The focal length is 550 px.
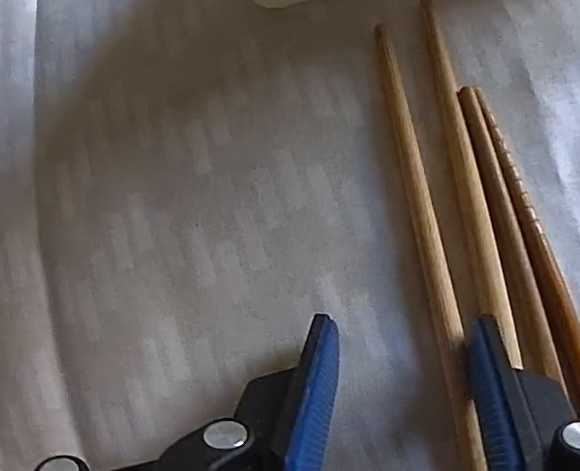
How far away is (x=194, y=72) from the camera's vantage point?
153 millimetres

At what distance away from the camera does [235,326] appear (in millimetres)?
139

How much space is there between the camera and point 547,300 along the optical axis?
0.419ft

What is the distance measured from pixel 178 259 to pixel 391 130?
6.5cm

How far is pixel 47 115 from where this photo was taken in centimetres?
15.8

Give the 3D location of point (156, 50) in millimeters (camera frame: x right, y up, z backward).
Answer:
(-42, 54, -156)

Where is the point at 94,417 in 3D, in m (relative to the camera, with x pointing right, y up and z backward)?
(-0.055, -0.050, -0.140)

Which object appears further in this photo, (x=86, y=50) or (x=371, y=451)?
(x=86, y=50)

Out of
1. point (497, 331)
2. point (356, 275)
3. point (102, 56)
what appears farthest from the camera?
point (102, 56)

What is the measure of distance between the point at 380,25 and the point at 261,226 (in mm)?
65

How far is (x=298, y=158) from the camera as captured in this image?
144mm

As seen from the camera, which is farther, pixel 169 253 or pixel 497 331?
pixel 169 253

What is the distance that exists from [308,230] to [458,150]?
0.043 metres

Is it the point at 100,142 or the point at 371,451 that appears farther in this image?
the point at 100,142

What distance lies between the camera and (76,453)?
0.139 metres

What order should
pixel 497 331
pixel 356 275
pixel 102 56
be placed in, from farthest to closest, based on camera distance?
pixel 102 56, pixel 356 275, pixel 497 331

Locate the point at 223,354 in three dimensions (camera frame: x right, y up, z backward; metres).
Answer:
(-0.017, -0.030, -0.138)

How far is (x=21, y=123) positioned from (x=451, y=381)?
14.7cm

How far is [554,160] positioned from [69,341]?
14.2 centimetres

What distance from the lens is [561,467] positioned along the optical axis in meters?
0.072

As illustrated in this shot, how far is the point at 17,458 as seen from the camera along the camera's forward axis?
5.55 inches

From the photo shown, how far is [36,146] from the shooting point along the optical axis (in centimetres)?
15.7

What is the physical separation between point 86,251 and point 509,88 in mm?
126
